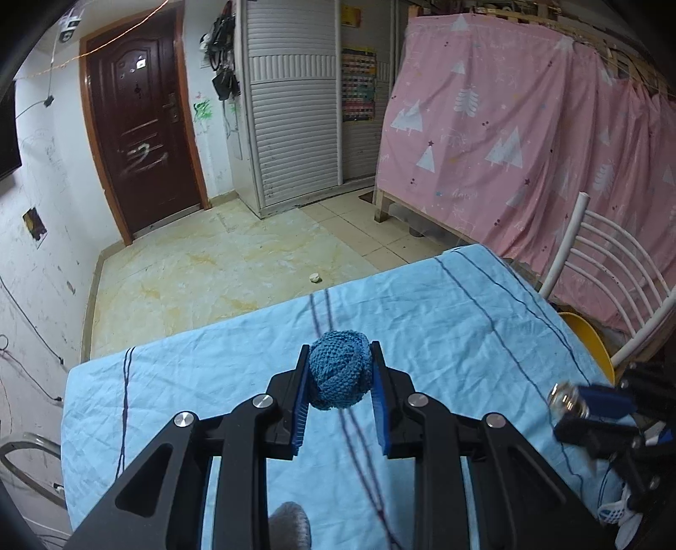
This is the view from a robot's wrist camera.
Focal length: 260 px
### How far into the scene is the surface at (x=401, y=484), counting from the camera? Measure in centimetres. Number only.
13.7

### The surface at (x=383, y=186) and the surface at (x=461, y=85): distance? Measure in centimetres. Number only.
86.2

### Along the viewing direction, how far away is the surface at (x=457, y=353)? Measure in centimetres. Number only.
21.4

